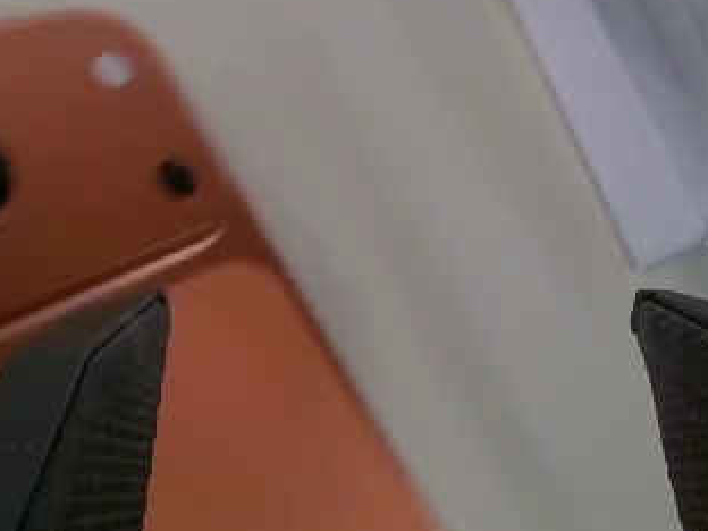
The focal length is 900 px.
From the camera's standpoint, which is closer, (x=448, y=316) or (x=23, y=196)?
(x=23, y=196)

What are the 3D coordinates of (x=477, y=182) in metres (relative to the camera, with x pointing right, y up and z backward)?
(0.028, 0.019, -0.205)

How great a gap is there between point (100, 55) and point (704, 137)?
0.20 metres

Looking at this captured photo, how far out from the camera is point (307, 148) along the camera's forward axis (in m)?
0.17

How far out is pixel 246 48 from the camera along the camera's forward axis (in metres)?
0.17

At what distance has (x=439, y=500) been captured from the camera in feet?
0.52

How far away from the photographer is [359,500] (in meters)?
0.14

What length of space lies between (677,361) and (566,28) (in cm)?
16.9

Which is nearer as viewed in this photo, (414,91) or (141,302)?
(141,302)

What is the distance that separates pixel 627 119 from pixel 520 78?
31 millimetres

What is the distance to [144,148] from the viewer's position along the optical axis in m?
0.14

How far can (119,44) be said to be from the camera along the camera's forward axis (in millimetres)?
147

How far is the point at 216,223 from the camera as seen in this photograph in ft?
0.48

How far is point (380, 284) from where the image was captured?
0.565 ft

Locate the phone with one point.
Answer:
(253, 477)

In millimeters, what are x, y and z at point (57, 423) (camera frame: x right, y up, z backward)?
(-23, -12, -69)

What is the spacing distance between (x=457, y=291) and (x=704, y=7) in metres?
0.17

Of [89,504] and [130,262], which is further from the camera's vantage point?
[130,262]
